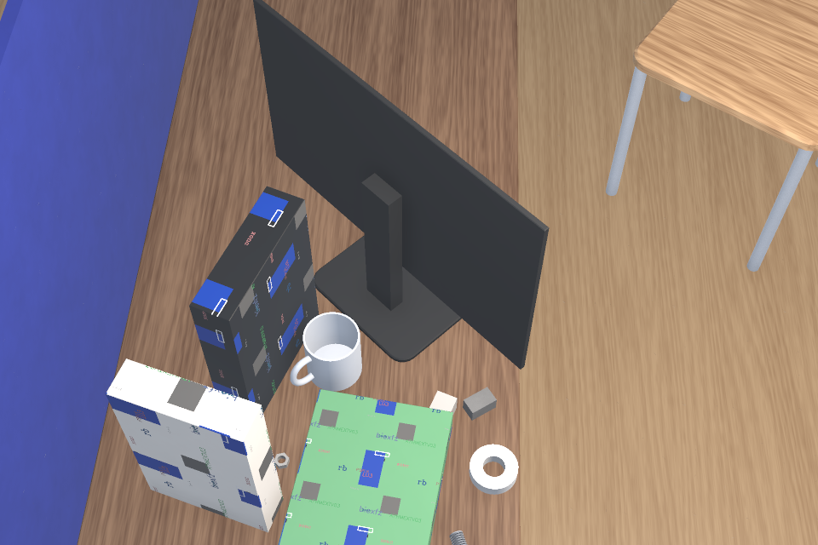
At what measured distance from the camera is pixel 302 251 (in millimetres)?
1569

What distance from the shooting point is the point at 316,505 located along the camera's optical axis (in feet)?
4.985

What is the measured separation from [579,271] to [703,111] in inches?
24.12

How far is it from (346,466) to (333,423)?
0.068 m

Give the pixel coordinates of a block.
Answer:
[479, 404]

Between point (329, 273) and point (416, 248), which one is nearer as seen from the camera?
point (416, 248)

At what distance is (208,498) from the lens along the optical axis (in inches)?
60.18

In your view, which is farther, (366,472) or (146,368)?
(366,472)

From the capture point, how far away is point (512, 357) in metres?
1.575

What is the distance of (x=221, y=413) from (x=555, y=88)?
72.02 inches

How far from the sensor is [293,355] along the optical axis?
66.85 inches

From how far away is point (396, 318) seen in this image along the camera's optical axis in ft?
5.704

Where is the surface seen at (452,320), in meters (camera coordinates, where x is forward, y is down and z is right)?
(1.736, 0.075, 0.068)

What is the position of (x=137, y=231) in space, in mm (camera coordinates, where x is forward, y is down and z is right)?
(2053, -76, -497)

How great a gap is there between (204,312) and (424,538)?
0.420 meters

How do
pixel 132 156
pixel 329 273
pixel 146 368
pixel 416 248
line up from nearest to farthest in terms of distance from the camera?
pixel 146 368 → pixel 416 248 → pixel 329 273 → pixel 132 156

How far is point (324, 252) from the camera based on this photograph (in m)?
1.820

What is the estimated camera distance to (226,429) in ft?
4.337
